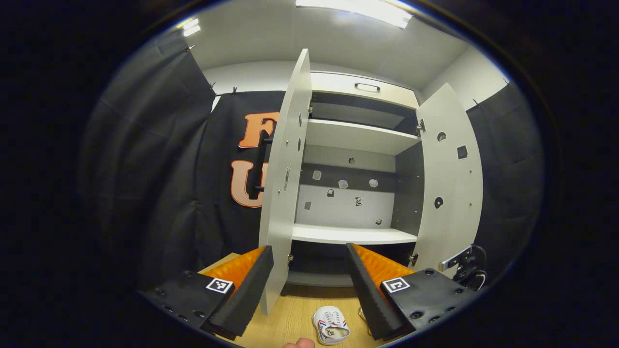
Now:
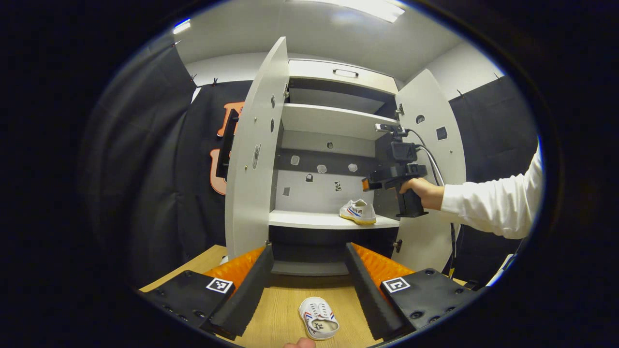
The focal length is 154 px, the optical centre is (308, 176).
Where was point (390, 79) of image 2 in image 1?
[410, 92]
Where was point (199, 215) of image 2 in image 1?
[218, 224]
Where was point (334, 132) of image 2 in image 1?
[356, 147]
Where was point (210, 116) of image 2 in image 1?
[230, 126]
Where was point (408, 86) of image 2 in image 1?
[429, 101]
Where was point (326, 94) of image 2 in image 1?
[348, 109]
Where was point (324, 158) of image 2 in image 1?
[345, 174]
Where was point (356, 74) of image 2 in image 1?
[377, 88]
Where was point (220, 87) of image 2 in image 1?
[239, 97]
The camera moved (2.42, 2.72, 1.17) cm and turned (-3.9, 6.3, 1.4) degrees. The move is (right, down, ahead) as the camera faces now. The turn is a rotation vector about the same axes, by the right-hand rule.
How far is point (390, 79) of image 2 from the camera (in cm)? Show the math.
Match in image 1: (410, 92)
Lens distortion: too large to triangulate
Depth ≈ 49.3 cm
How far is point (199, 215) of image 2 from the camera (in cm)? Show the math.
Match in image 1: (218, 224)
Lens distortion: too large to triangulate
Depth ≈ 76.6 cm
